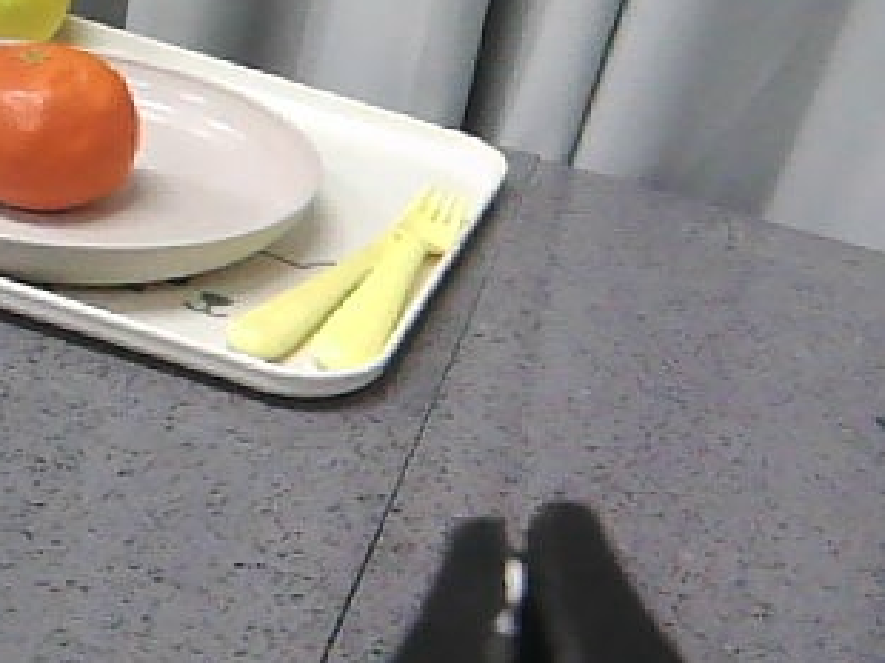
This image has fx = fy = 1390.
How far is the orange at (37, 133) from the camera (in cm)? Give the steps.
Physical size ≈ 6.4 cm
Opposite edges: (37, 44), (37, 210)
Size in the image = 210 − 44 = 166 px
Distance from the camera = focal length × physical size ÷ size in the image = 1390 × 6.4 ÷ 166 = 53.6 cm
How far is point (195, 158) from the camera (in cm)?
64.7
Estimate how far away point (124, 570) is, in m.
0.37
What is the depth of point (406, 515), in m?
0.42
